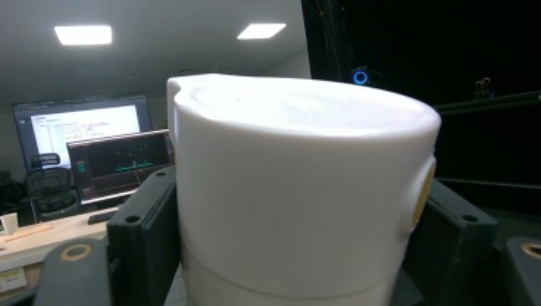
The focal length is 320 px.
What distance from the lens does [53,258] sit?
60 mm

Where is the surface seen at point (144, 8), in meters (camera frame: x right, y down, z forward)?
(-1.274, -1.463, 3.218)

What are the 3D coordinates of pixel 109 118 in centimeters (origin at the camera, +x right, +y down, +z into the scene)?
(-185.0, -39.5, 361.0)

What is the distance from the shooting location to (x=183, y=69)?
506.6cm

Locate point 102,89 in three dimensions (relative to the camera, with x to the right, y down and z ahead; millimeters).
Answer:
(-2667, -1010, 4981)

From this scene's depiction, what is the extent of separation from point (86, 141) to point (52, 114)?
7.657ft

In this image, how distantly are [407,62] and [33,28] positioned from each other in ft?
11.631

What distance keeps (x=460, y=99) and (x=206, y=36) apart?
3642 mm

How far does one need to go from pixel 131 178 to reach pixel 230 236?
1.764 metres

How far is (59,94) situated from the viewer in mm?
4740

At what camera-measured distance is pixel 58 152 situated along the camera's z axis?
336.0cm

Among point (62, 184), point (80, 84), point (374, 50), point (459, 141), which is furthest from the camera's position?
point (80, 84)

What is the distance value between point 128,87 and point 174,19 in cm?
203.2

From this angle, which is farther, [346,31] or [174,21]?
[174,21]

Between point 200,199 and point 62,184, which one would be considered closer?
point 200,199

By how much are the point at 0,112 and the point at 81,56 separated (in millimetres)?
1866

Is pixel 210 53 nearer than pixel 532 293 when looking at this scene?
No

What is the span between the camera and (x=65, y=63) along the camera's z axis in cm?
393.8

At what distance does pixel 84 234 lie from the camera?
126.5cm

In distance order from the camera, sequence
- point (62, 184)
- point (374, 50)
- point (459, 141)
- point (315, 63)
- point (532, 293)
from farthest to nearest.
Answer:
1. point (62, 184)
2. point (315, 63)
3. point (374, 50)
4. point (459, 141)
5. point (532, 293)

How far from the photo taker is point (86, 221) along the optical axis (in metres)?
1.539

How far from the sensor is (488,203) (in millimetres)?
344

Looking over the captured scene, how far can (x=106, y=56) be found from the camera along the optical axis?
4.011m
